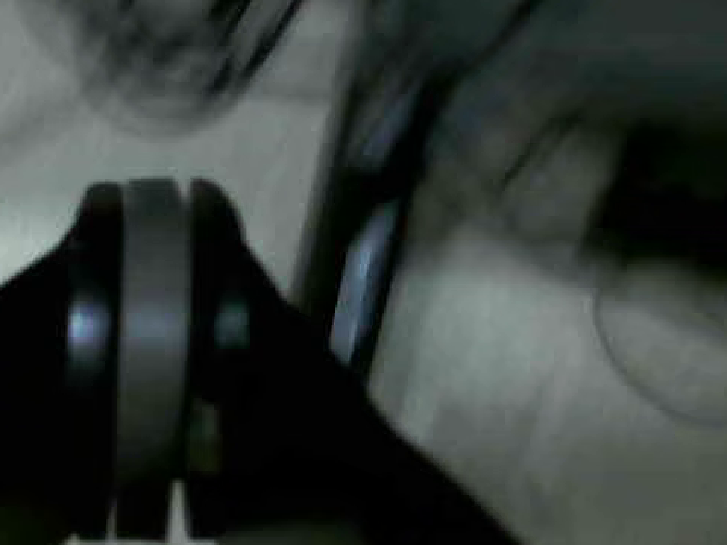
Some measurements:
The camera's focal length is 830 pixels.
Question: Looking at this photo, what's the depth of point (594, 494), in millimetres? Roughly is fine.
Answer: 282

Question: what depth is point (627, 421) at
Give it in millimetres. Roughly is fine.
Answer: 277

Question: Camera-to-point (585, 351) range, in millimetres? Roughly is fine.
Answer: 267

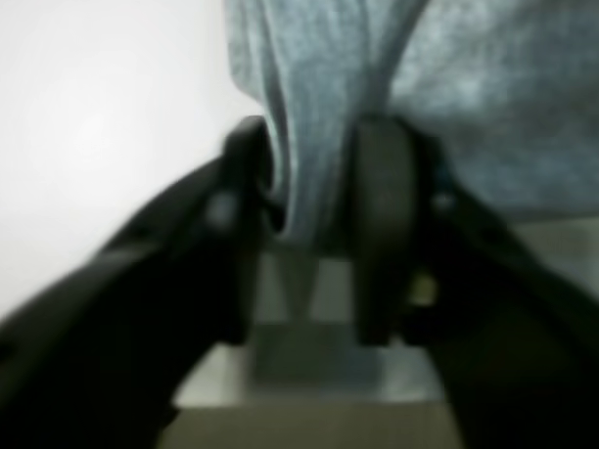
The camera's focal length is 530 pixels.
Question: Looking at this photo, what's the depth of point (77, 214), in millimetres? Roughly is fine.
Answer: 129

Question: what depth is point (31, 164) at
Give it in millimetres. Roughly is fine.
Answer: 126

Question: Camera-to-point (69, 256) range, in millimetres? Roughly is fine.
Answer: 132

